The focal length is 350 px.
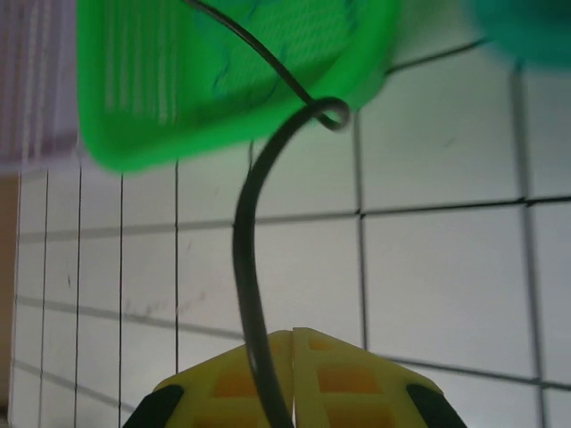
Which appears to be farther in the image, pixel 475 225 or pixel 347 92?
pixel 475 225

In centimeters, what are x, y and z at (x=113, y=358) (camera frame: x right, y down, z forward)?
(-20.3, 16.7, 41.3)

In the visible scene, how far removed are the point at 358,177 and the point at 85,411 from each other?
45.2 centimetres

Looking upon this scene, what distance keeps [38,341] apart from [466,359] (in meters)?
0.578

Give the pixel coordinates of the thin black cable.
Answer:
(239, 232)

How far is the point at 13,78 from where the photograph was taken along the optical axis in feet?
1.584

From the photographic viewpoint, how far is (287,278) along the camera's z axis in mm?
285

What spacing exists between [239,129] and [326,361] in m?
0.152

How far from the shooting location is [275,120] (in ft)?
0.599

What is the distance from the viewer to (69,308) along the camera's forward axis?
47.7 centimetres

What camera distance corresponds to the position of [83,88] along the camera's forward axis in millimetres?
292

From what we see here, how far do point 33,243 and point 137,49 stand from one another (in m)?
0.398

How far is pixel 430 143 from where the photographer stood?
0.230 metres

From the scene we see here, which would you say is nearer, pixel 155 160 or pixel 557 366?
pixel 557 366

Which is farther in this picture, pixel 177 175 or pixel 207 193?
pixel 177 175

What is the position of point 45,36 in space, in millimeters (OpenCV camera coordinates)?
(-352, -266, 512)

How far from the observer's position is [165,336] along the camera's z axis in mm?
364

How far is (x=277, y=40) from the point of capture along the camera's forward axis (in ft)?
0.986
